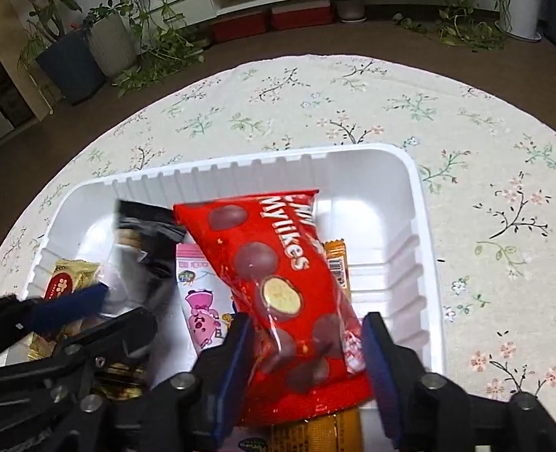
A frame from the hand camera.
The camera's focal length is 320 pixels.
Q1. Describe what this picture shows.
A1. A black gripper reaches over a white plastic bin of colourful snack packets, including a big red one, with potted plants in the background.

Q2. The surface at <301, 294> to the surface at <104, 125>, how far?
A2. 1817 millimeters

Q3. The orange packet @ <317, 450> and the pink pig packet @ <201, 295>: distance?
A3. 91 millimeters

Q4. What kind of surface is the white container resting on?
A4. It is on a table covered with a white cloth printed with flowers and branches.

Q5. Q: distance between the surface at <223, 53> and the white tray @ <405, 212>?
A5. 1801 millimeters

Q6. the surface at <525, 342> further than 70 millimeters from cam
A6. yes

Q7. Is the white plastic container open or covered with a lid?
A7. Open, with no lid

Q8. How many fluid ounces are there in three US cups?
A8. 24 fluid ounces

